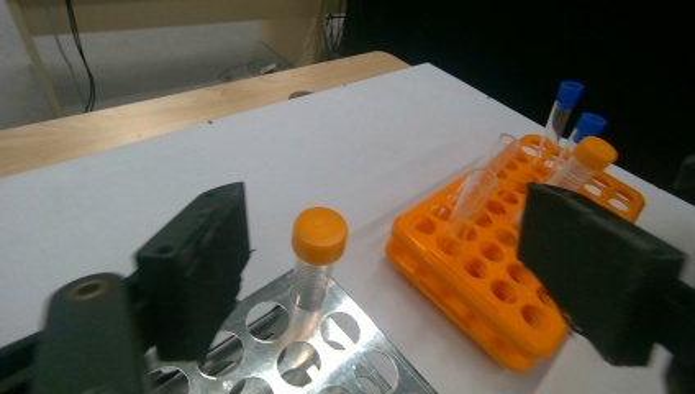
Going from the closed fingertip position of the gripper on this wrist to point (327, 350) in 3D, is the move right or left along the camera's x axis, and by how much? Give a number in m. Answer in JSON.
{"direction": "left", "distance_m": 0.019}

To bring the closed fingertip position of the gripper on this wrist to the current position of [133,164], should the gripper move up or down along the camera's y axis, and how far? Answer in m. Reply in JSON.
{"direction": "up", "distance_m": 0.031}

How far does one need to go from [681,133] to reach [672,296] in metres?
1.062

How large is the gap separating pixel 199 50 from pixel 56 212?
1.898 meters

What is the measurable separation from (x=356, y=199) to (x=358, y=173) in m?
0.039

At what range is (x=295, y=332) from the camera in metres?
0.157

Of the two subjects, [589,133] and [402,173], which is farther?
[402,173]

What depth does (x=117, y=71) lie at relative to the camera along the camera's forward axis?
1608mm

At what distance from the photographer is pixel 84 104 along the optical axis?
56.24 inches

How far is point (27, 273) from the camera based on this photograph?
0.229 metres

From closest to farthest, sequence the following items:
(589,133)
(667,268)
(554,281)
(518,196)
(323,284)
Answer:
(667,268) < (554,281) < (323,284) < (589,133) < (518,196)

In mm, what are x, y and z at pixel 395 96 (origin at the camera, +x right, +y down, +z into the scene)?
(68, -143, 502)

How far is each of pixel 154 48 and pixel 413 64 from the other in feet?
4.370

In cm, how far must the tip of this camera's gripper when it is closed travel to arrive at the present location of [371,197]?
22.9

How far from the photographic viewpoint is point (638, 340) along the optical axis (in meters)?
0.066

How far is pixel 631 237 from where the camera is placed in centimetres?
6.5

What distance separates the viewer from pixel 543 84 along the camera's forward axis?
102.8cm

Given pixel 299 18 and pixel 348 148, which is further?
pixel 299 18

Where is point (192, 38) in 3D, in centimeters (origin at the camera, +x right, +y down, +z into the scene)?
(-85.0, -87.1, 194.3)

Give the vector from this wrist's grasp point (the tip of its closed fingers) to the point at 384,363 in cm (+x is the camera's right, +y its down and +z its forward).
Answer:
(0.6, 7.1, 4.3)

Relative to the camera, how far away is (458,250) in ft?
0.801

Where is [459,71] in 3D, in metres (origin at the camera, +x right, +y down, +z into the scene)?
(0.393, -0.439, 1.239)

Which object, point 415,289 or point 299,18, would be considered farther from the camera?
point 299,18

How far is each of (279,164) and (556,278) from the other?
295 mm

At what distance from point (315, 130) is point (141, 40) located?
189.9cm

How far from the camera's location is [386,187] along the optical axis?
1.161 feet

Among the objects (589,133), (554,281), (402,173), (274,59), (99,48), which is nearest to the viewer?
(554,281)
